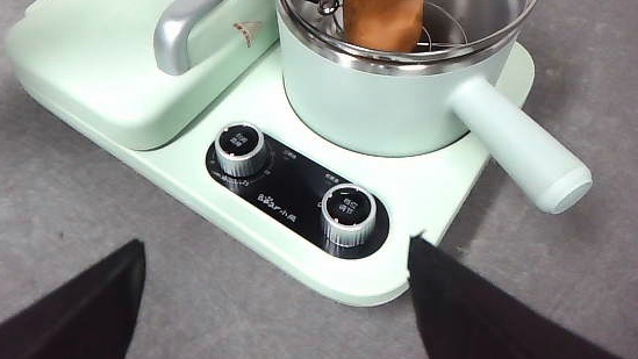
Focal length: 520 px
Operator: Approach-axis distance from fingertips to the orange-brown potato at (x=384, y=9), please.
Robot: 0.232 m
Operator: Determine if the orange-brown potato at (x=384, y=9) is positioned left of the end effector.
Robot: no
